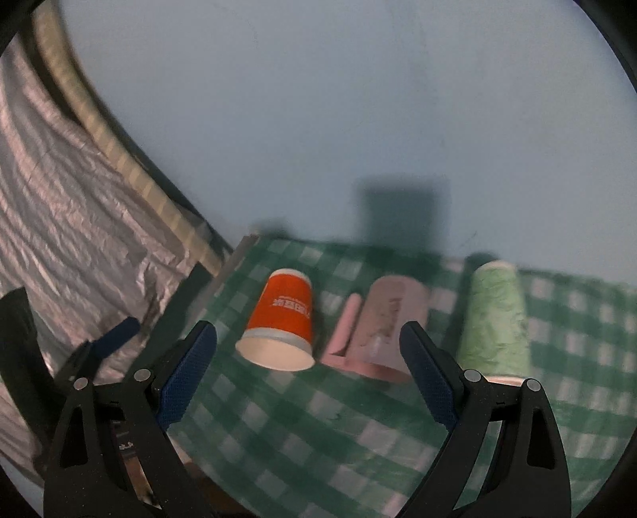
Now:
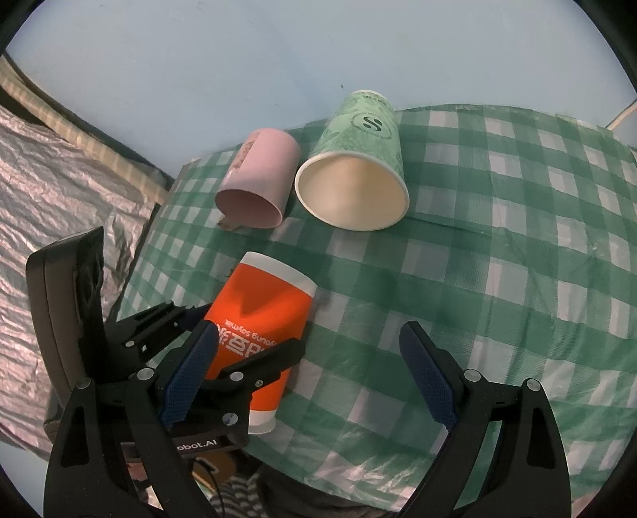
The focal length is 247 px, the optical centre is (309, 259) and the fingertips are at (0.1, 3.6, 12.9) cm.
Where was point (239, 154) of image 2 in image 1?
[384, 311]
